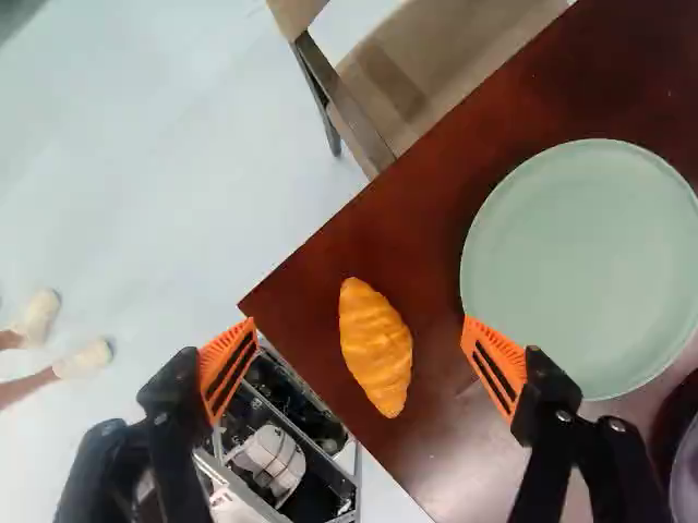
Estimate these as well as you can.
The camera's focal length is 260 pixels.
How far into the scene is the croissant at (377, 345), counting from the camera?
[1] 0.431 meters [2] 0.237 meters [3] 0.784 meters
2
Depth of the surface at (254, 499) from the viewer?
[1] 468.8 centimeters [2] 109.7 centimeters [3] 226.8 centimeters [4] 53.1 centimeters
4
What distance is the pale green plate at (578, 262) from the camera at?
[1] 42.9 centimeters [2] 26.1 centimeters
2
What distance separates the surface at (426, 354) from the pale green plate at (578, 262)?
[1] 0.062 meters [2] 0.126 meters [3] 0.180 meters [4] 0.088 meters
3
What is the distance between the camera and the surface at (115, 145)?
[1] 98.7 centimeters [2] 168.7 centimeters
1
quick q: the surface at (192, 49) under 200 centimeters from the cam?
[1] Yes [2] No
1
